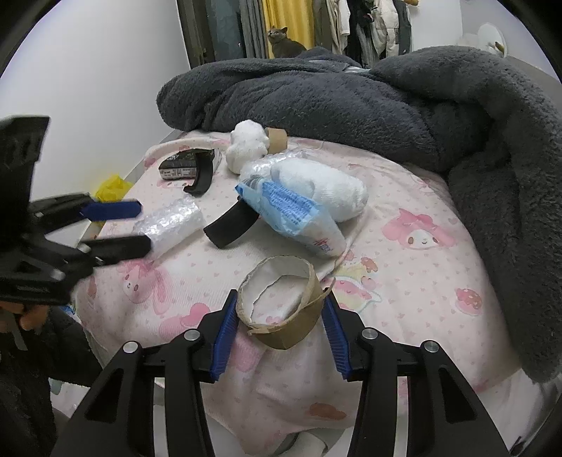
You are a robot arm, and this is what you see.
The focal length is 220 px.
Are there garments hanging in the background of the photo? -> Yes, there are.
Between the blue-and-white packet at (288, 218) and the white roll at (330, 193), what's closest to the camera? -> The blue-and-white packet
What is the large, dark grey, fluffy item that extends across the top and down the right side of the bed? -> A dark grey plush blanket
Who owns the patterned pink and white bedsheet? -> The owner of the bedsheet cannot be determined from the photo.
